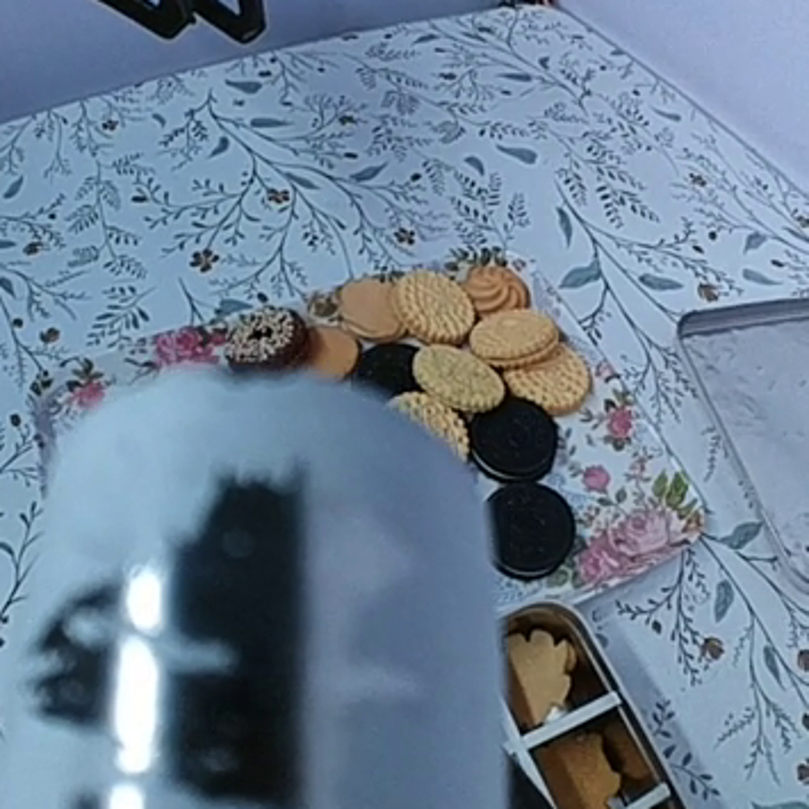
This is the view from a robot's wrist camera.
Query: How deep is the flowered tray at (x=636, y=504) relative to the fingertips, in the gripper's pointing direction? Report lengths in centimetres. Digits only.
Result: 22.9
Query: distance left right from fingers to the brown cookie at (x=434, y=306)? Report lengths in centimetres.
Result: right by 7.7
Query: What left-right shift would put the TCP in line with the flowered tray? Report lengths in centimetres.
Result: right by 17.0
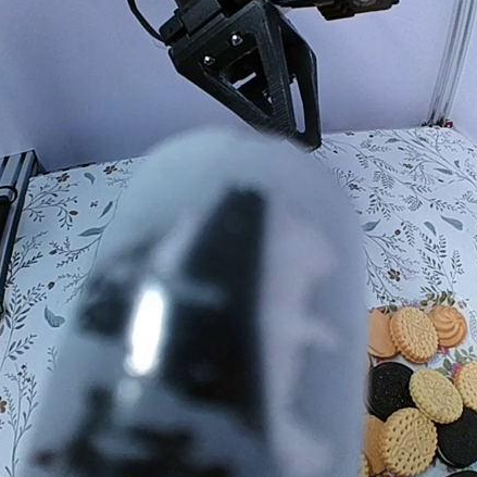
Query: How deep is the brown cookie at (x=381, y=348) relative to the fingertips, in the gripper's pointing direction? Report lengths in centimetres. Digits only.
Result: 12.7
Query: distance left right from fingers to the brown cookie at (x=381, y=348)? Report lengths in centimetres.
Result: right by 12.7
